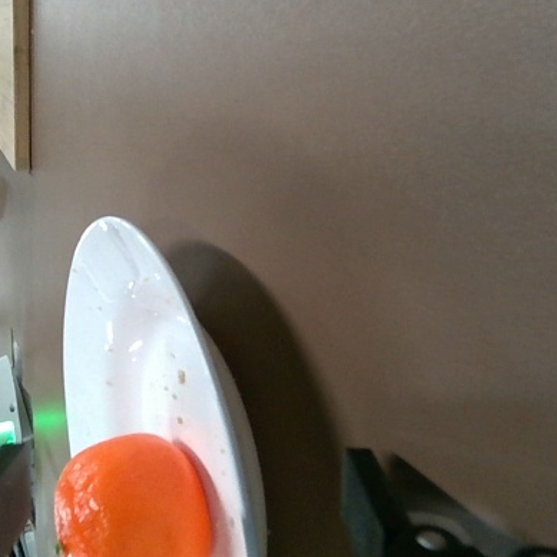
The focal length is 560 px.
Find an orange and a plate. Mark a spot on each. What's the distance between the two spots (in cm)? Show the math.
Orange: at (132, 521), depth ~ 20.4 cm
Plate: at (145, 371), depth ~ 27.8 cm
Offset in the image plane ~ 4.1 cm
Depth offset = 27.8 - 20.4 = 7.4 cm
Total distance = sqrt(offset in the image plane**2 + depth offset**2) = sqrt(4.1**2 + 7.4**2) = 8.5 cm
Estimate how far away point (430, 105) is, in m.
0.118
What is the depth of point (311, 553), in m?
0.167
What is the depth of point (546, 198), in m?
0.097
